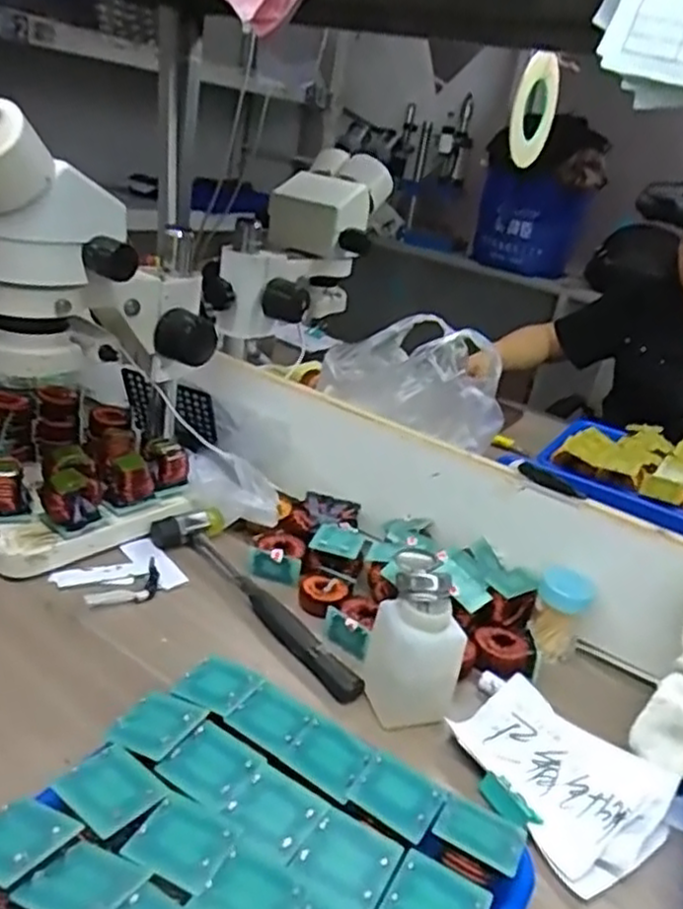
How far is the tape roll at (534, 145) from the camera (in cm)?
97.4
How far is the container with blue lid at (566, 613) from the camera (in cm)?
64.2
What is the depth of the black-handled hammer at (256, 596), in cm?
63.9
